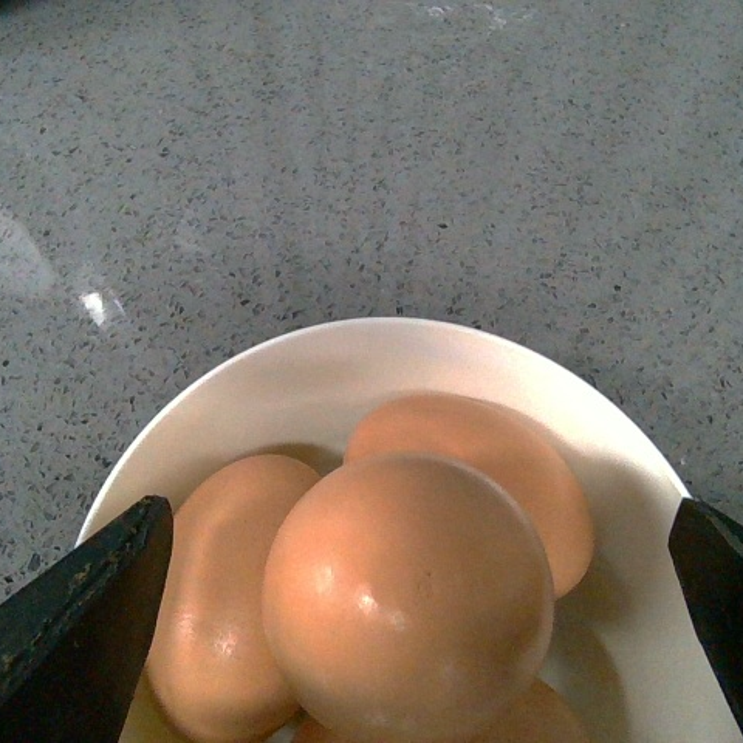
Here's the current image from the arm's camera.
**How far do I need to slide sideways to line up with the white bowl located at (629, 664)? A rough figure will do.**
right by 5cm

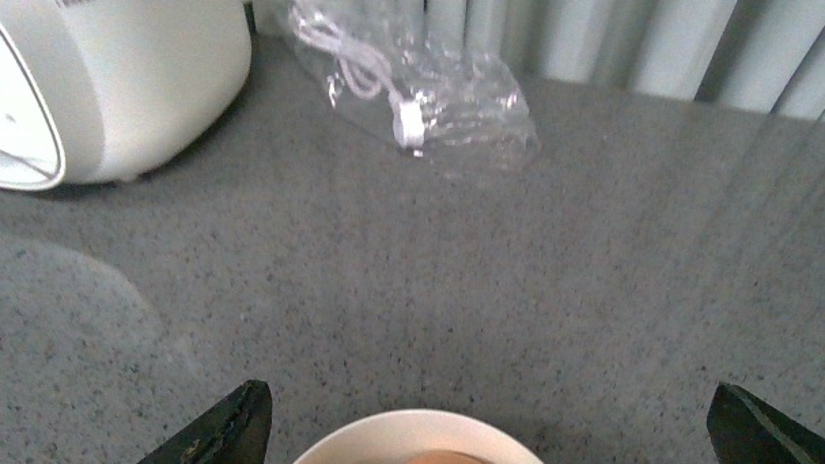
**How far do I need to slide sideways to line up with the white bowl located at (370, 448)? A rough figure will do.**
left by 3cm

